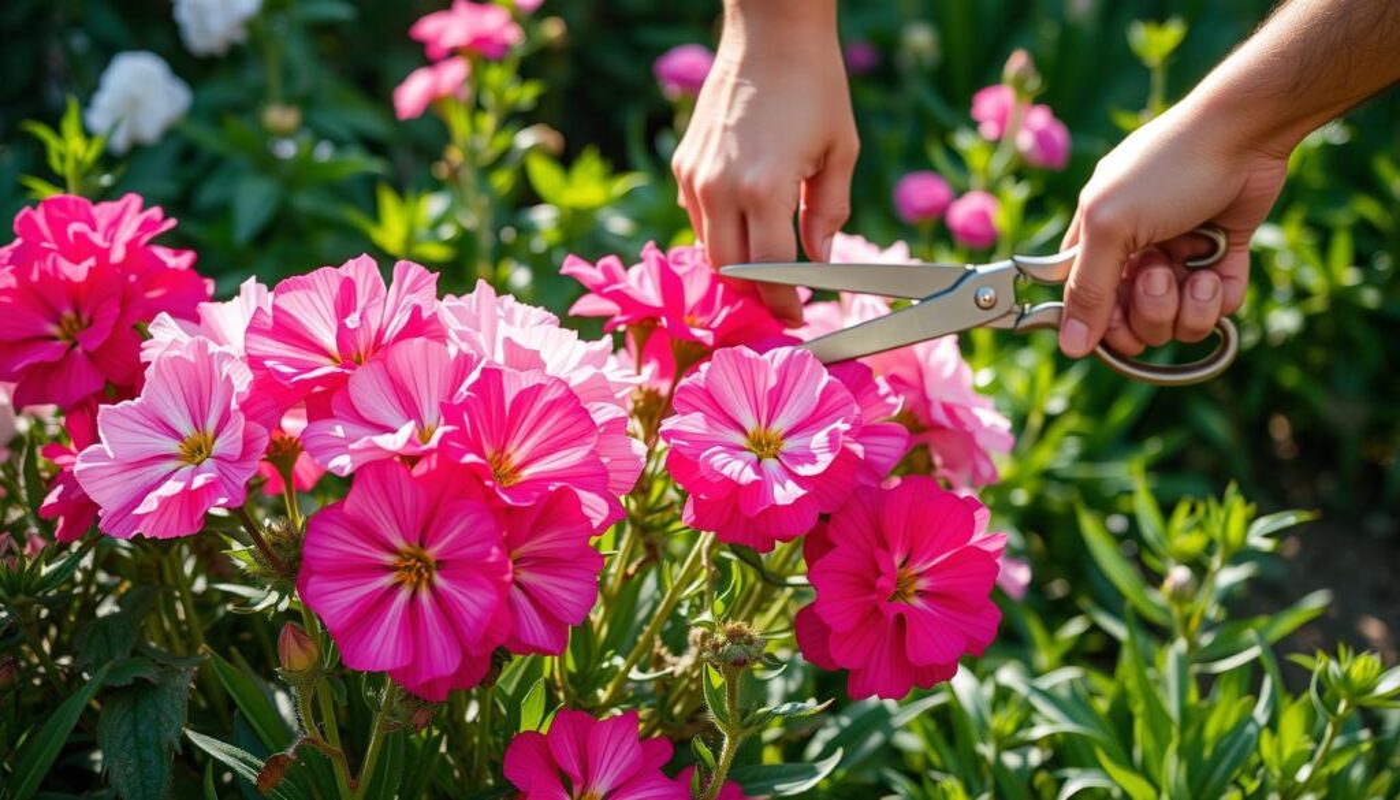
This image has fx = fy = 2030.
1. Who is nearer to the camera, the pink flower at pixel x=409, y=579 or the scissors blade at pixel x=857, y=276? Answer in a sentence.
Pretty sure it's the pink flower.
2. How long is the scissors blade at pixel x=857, y=276 physically? Tell me briefly.
9.9cm.
3. Would the pink flower at pixel x=409, y=579 make it through a 17cm-wide passage?
yes
4. Calculate the distance from the pink flower at pixel x=409, y=579 to the scissors blade at pixel x=857, y=276. Tell me briefly.
Estimated: 25.4cm.
